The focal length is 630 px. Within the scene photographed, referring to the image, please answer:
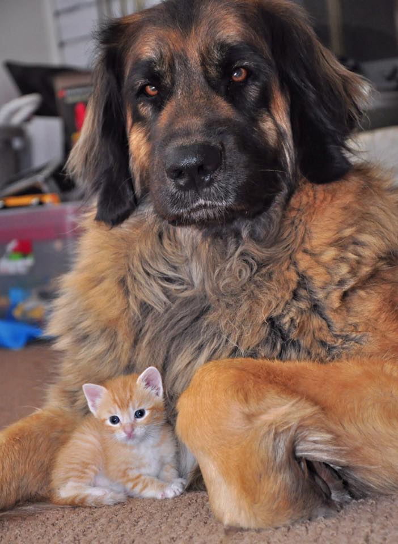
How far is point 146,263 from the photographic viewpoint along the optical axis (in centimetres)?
155

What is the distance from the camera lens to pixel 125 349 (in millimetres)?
1486

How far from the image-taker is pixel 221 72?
1.46 meters

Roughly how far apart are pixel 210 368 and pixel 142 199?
0.59 m

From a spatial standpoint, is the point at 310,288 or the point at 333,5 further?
the point at 333,5

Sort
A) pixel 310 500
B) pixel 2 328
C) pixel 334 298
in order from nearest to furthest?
pixel 310 500 < pixel 334 298 < pixel 2 328

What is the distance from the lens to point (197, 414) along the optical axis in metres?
1.14

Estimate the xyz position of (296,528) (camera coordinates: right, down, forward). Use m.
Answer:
(0.16, 0.42, 1.04)

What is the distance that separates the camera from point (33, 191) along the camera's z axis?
3918mm

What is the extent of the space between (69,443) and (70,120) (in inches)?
124

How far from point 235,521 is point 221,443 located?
0.42 feet

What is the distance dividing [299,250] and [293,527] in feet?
2.00

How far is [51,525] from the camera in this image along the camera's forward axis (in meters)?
1.18

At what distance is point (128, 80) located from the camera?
157 cm

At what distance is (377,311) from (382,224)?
253mm

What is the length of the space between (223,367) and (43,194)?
2.84m

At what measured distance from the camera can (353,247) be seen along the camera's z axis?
139 cm

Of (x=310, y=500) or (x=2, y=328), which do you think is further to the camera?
(x=2, y=328)

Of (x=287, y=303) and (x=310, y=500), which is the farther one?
(x=287, y=303)

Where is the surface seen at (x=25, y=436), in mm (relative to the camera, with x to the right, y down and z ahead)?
(-385, 364, 1397)

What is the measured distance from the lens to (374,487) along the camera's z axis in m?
1.13

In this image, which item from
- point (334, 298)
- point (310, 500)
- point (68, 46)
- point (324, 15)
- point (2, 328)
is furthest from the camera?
point (68, 46)

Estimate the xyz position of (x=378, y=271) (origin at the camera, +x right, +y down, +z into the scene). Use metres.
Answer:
(0.39, 0.00, 1.37)
